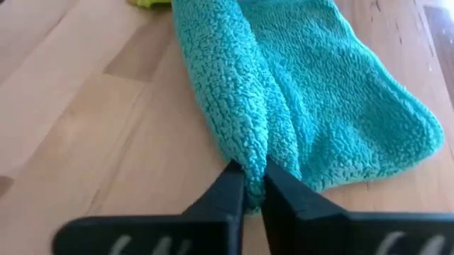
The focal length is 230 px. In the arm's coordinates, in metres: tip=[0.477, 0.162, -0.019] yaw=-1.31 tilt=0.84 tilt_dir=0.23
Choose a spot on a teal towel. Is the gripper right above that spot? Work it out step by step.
Teal towel: at (305, 103)
Where the gripper would land: (249, 167)
Offset right in the picture ≈ 0.031 m
Offset up in the picture ≈ 0.035 m
Picture right, in the arm's axes = (cos(yaw), sin(yaw)) = (cos(-1.31), sin(-1.31)) = (0.258, -0.966)
Picture up, in the arm's axes = (-sin(yaw), cos(yaw)) = (0.966, 0.258)
Move = offset right · picture right + offset up · picture up = 0.031 · (0.258, -0.966) + 0.035 · (0.966, 0.258) = (0.042, -0.021) m
Target = tip + move = (0.477, 0.162) + (0.042, -0.021) = (0.519, 0.141) m
Distance to move = √(0.042² + (-0.021)²) = 0.047 m
Lined up (within 0.02 m)? 0.047 ≥ 0.02, so no
